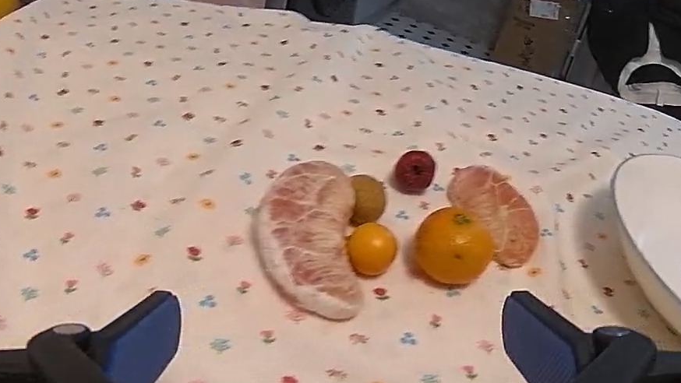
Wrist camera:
| closest between the red fruit near 417,166 and the small orange fruit near 451,244 | the small orange fruit |
| the small orange fruit near 451,244 grip opening | 3.7 centimeters |
